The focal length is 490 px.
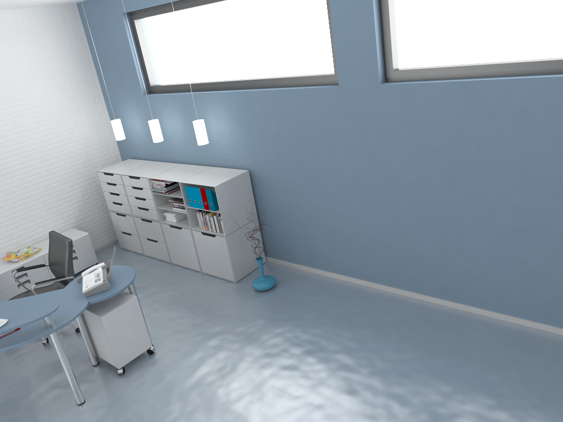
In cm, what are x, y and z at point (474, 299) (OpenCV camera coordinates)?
(167, 77, 422)

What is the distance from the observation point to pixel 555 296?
3.76 metres

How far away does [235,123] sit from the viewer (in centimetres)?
525

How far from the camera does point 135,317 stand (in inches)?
168

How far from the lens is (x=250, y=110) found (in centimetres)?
503

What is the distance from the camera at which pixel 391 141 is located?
4136 millimetres

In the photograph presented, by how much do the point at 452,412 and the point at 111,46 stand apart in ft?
18.1

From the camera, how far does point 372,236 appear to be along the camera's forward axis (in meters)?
4.66

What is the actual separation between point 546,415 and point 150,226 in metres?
4.60

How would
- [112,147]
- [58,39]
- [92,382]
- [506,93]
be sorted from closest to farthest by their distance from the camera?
[506,93], [92,382], [58,39], [112,147]

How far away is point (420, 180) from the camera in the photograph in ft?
13.5

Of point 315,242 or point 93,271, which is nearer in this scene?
point 93,271

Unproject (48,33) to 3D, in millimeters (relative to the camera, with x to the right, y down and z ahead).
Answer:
(-2873, -2183, 6003)

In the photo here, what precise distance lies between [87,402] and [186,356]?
867mm

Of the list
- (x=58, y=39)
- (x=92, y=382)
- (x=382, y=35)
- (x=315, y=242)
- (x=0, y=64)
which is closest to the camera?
(x=382, y=35)

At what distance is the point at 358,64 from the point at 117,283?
2.75 meters

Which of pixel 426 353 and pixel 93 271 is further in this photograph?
pixel 93 271

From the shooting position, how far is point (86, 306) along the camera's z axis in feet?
12.8

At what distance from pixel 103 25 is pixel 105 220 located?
8.54ft

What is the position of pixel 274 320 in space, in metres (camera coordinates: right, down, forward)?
(-0.07, 1.04, 4.63)

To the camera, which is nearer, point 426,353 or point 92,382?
point 426,353

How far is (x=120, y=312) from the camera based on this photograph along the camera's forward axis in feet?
13.6

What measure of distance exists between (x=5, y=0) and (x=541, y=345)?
5.69 metres
